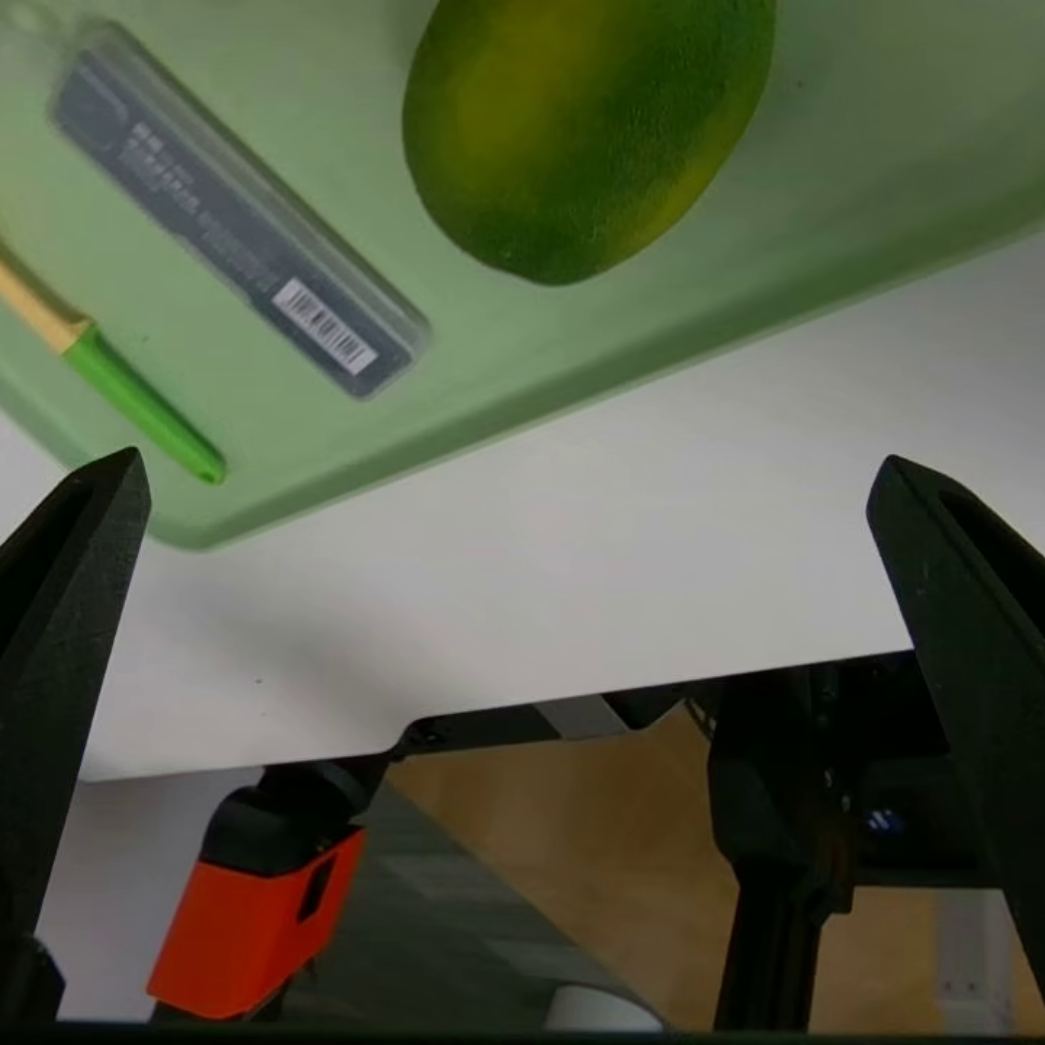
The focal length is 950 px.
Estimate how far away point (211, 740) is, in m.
0.62
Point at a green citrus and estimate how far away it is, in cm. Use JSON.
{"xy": [584, 122], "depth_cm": 16.8}
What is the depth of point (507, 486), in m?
0.33
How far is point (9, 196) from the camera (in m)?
0.32
